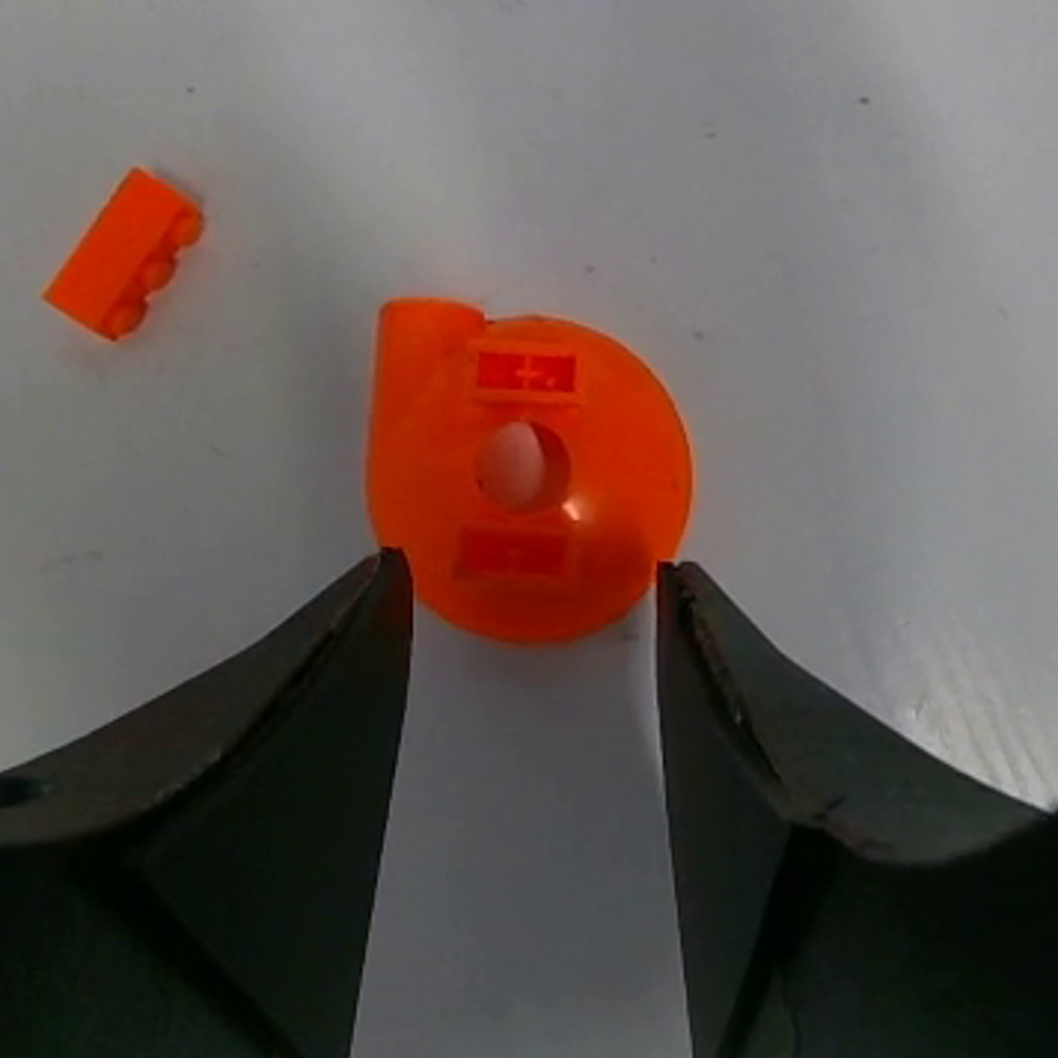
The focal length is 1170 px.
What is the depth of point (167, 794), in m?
0.075
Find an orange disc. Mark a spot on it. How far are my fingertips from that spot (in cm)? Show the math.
Where the fingertips would meet: at (529, 585), depth ≈ 14.9 cm
Orange disc: at (530, 453), depth ≈ 15.3 cm
Forward = object depth - fingertip depth = 15.3 - 14.9 = 0.4 cm
Right of the fingertips ≈ 0.0 cm
Down from the fingertips ≈ -1.7 cm
Straight-line distance = √(forward² + right² + down²) = √(0.4² + 0.0² + (-1.7)²) = 1.7 cm
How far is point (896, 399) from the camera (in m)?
0.170
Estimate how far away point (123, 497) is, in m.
0.170
